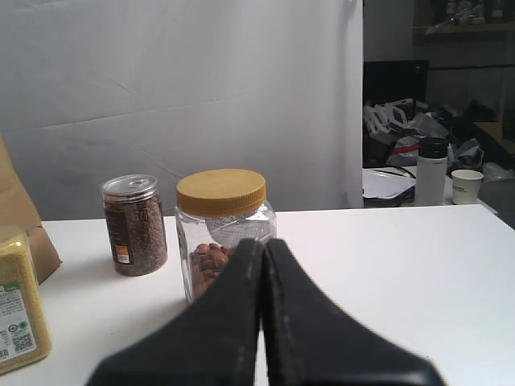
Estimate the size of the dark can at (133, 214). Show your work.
True size ≈ 13.8 cm
Opposite edges: (127, 175), (144, 274)
Size in the image = sqrt((144 - 127)^2 + (274 - 175)^2) = 100 px
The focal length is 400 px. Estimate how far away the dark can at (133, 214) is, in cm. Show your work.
Distance from the camera = focal length * true size / size in the image = 400 * 13.8 / 100 = 55.2 cm
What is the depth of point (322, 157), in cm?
94.3
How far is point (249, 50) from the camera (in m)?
0.868
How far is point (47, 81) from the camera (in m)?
0.872
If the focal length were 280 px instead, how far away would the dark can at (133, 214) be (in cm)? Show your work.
Distance from the camera = focal length * true size / size in the image = 280 * 13.8 / 100 = 38.6 cm
